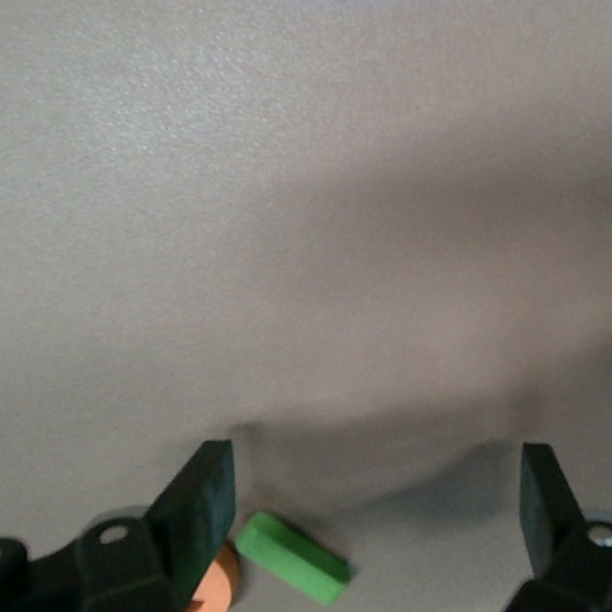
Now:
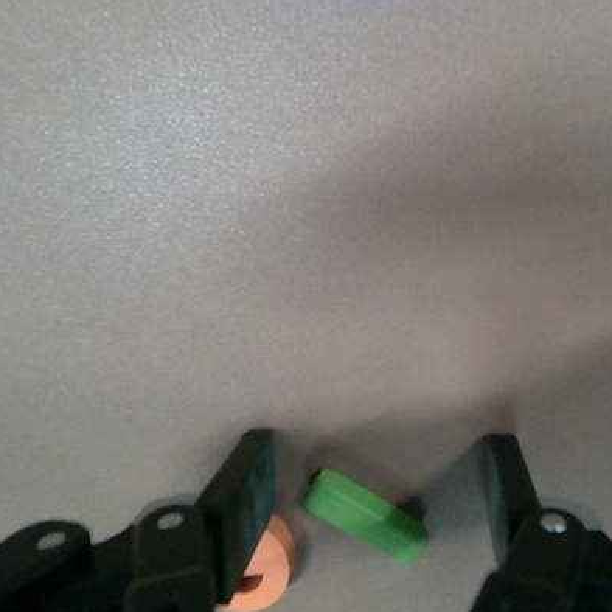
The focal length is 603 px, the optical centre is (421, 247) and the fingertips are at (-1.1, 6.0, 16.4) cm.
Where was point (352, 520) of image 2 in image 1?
[278, 562]
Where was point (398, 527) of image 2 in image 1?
[321, 568]
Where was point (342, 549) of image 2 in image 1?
[270, 583]
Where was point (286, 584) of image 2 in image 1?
[226, 608]
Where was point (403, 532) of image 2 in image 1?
[326, 573]
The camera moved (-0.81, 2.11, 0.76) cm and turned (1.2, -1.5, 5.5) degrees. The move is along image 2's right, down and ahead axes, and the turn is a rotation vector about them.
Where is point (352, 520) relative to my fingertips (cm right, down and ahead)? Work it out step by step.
Same point in image 1: (278, 562)
Lens distortion: small
Without the rotation = (278, 562) rotated by (-1.2, 1.5, -5.5) degrees = (325, 588)
Disparity in y = 588 - 520 = 68 px
Pixels from centre = 588 - 247 = 341 px
Depth = (focal length × move down - pixels from centre × move ahead) / disparity = (603 × 2.11 - 341 × 0.76) / 68 = (1272.33 - 259.16) / 68 = 1013.17 / 68 = 14.9 cm
Right of the camera = (x - centre x) × depth / focal length = (352 - 421) × 14.9 / 603 = -1.7 cm
Down from the camera = (y - centre y) × depth / focal length = (520 - 247) × 14.9 / 603 = 6.7 cm
From the fingertips = (right, down, depth) - fingertips = (-1.7, 6.7, 14.9) - (-1.1, 6.0, 16.4) = (-0.6, 0.7, -1.5) cm
Between the fingers? yes
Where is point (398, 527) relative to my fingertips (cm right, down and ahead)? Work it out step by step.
Same point in image 1: (321, 568)
Lens distortion: small
Without the rotation = (321, 568) rotated by (-1.2, 1.5, -5.5) degrees = (368, 591)
Disparity in y = 591 - 527 = 64 px
Pixels from centre = 591 - 247 = 344 px
Depth = (focal length × move down - pixels from centre × move ahead) / disparity = (603 × 2.11 - 344 × 0.76) / 64 = (1272.33 - 261.44) / 64 = 1010.89 / 64 = 15.8 cm
Right of the camera = (x - centre x) × depth / focal length = (398 - 421) × 15.8 / 603 = -0.6 cm
Down from the camera = (y - centre y) × depth / focal length = (527 - 247) × 15.8 / 603 = 7.3 cm
From the fingertips = (right, down, depth) - fingertips = (-0.6, 7.3, 15.8) - (-1.1, 6.0, 16.4) = (0.5, 1.3, -0.6) cm
Between the fingers? maybe
